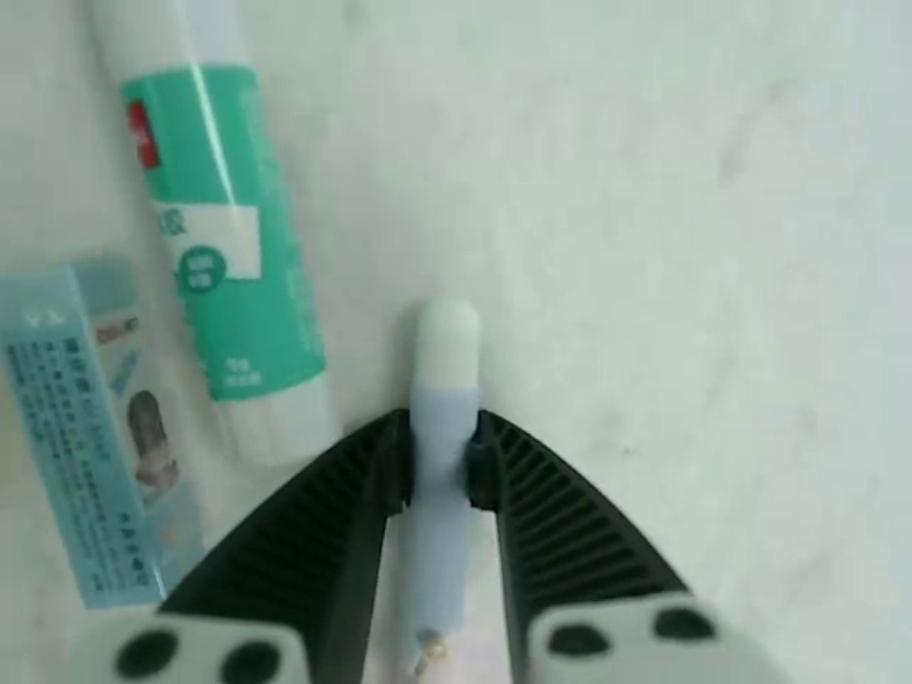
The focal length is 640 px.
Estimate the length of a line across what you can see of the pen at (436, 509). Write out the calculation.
True size: about 8.4 cm
Endpoints: (425, 651), (453, 299)
Size in pixels = sqrt((453 - 425)^2 + (651 - 299)^2) = 353 px
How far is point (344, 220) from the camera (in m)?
0.142
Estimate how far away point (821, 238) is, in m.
0.151
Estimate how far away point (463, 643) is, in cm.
17.0
